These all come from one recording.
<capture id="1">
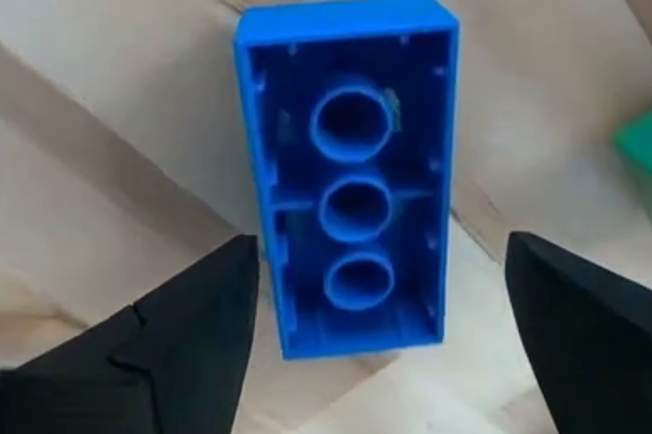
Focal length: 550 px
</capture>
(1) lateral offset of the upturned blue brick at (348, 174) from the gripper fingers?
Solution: Left: 9 millimetres.
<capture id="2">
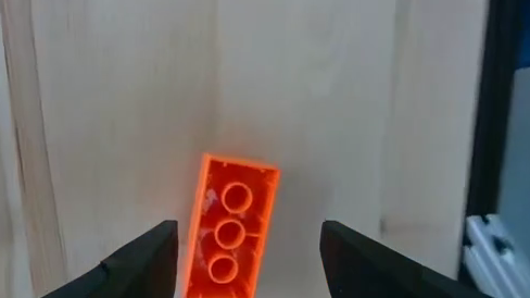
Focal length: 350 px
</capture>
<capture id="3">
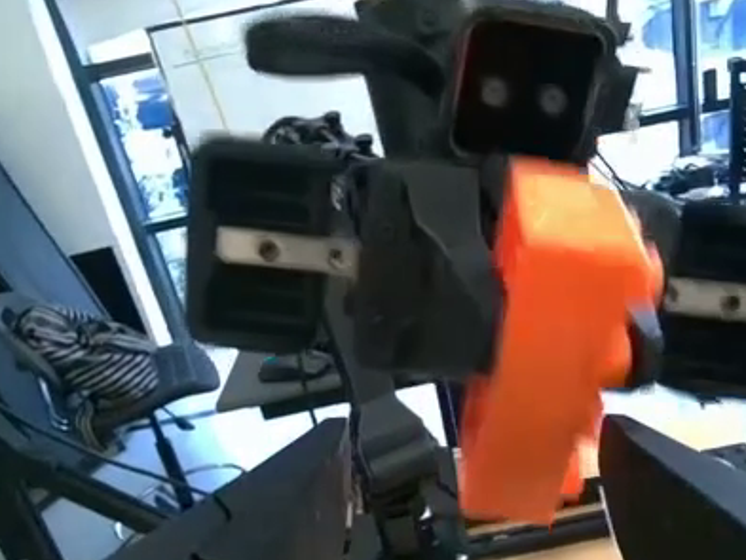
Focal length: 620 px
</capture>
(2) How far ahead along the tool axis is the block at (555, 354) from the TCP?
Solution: 6 millimetres.
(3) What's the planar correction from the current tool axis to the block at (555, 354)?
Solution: Right: 13 millimetres, then up: 14 millimetres.
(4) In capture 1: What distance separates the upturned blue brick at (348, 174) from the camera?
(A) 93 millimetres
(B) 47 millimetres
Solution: (A)
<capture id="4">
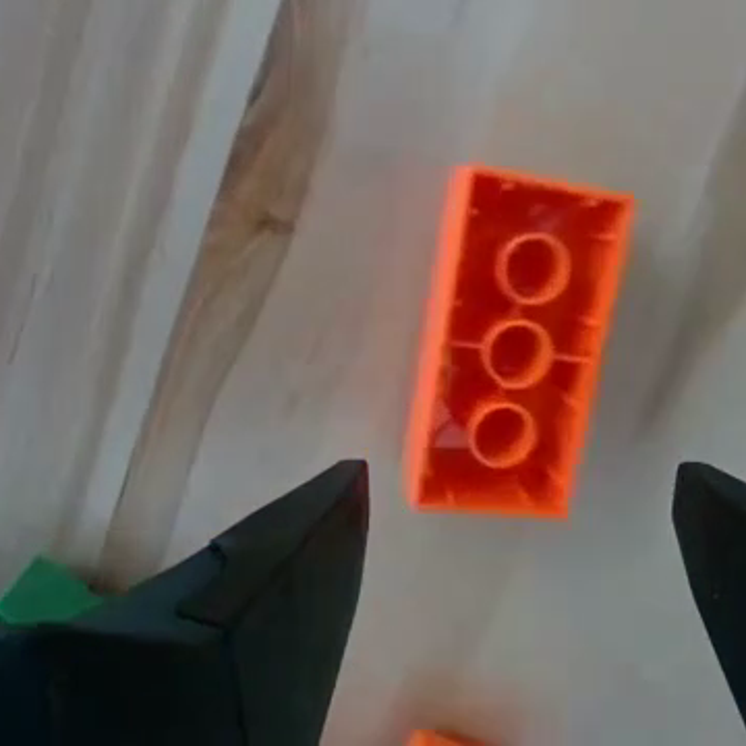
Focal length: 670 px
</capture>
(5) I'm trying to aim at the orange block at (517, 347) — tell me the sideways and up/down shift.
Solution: Left: 1 millimetre, then up: 15 millimetres.
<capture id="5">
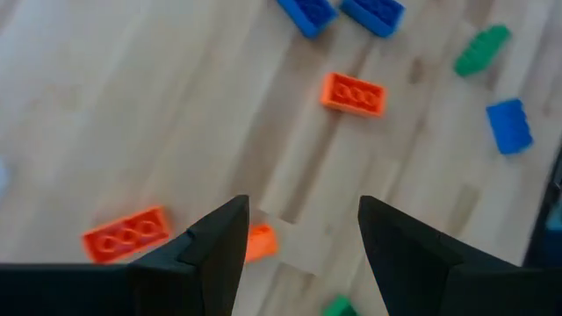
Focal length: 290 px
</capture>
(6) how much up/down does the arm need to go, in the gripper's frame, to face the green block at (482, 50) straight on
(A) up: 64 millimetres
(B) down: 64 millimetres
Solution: (A)
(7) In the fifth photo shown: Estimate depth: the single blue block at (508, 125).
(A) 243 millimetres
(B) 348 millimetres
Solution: (B)
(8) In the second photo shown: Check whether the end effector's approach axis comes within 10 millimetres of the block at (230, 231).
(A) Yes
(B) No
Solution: (B)
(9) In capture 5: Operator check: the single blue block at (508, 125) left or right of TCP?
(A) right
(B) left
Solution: (A)
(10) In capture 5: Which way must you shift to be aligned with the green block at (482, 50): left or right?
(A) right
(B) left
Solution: (A)
